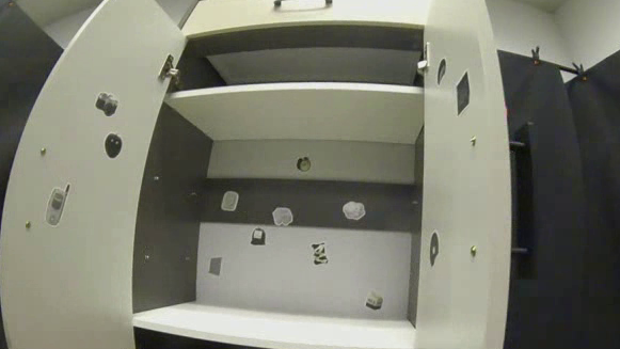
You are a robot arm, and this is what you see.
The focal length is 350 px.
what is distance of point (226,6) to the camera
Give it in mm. around 716 mm
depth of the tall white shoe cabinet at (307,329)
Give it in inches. around 21.9 in
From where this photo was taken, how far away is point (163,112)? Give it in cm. around 66.1 cm
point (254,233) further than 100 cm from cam no
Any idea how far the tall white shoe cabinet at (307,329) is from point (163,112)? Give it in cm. around 56.4 cm
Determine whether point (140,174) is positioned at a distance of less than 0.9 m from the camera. yes
